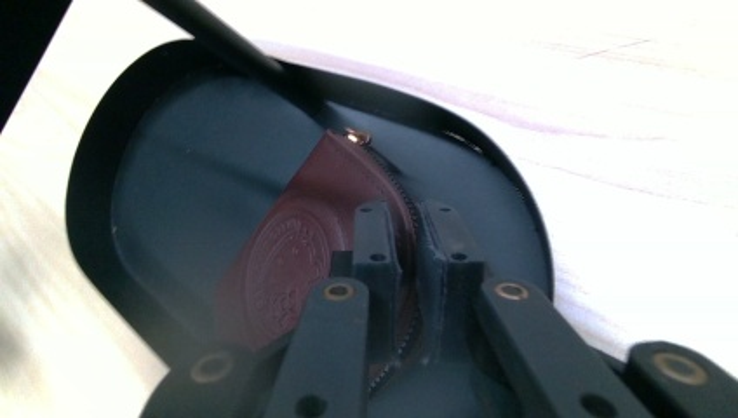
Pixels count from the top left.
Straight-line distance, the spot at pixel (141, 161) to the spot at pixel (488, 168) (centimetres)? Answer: 23.6 centimetres.
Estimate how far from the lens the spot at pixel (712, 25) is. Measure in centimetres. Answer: 13.6 centimetres.
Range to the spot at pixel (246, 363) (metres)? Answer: 0.057 metres.
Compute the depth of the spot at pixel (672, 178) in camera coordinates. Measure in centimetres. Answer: 13.0 centimetres.
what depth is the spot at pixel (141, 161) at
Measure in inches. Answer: 10.4 inches.
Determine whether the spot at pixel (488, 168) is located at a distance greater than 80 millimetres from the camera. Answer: Yes.
